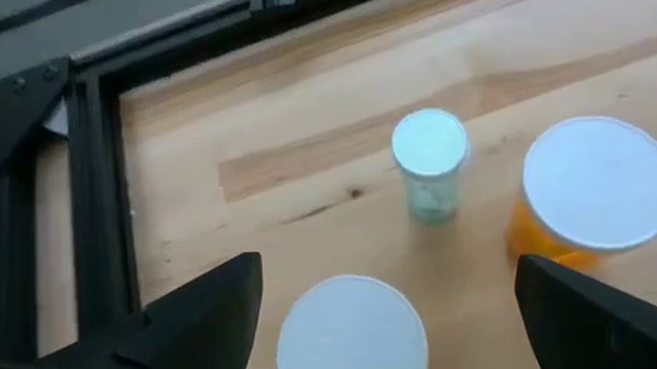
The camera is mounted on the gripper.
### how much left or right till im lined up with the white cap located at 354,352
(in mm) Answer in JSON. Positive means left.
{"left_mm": 11}

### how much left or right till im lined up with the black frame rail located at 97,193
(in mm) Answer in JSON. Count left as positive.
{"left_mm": 144}

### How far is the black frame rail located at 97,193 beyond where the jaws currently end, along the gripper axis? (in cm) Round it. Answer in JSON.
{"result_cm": 13}

